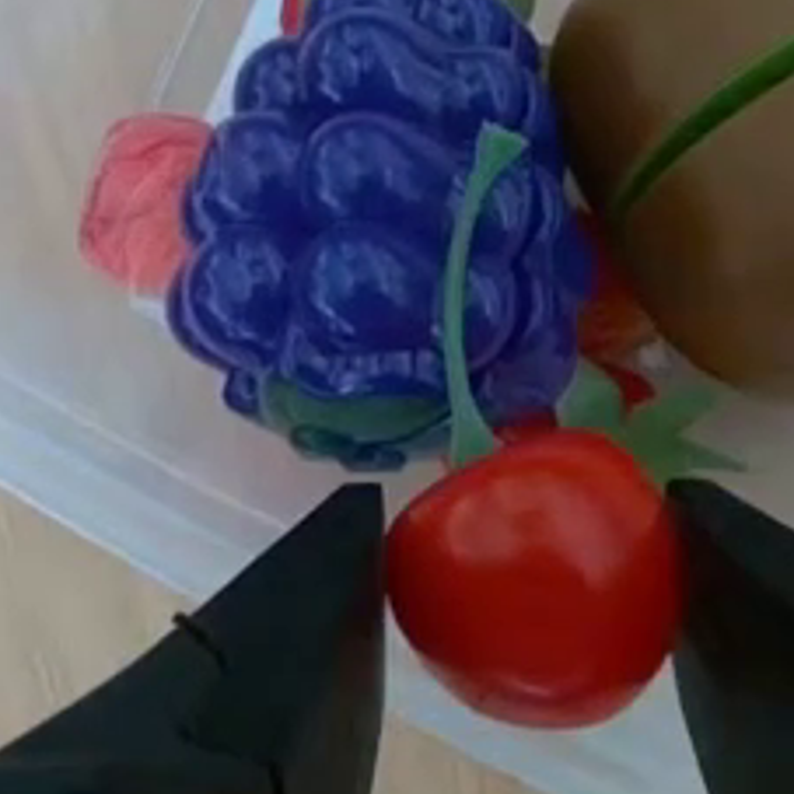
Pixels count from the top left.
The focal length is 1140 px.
will need to grip the red berry, how wide is it
A rough figure will do. Spell it out.
Answer:
twenty-five millimetres
The red berry is how far from the camera? A rough figure will do. Spell it out.
Answer:
ninety-two millimetres
